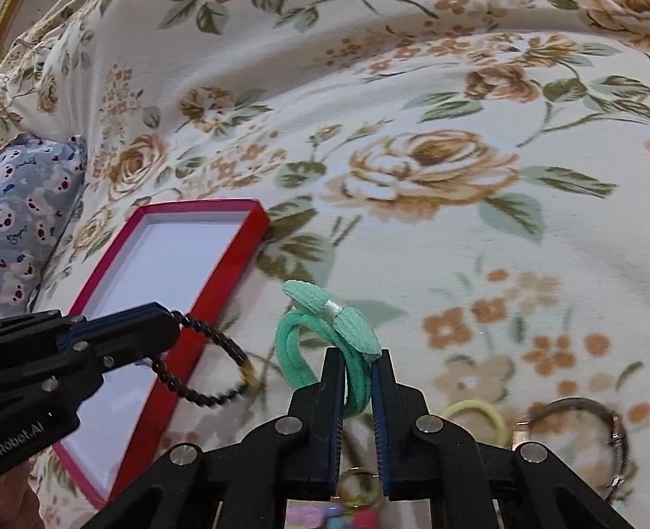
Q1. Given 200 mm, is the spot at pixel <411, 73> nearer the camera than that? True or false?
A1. False.

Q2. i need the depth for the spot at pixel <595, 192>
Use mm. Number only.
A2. 177

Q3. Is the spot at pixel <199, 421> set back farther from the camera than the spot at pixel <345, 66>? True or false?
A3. False.

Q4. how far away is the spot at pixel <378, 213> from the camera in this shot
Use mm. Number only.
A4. 252

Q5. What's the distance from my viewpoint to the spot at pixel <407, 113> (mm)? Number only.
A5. 322

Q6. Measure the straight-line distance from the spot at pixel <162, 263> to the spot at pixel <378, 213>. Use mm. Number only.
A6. 232

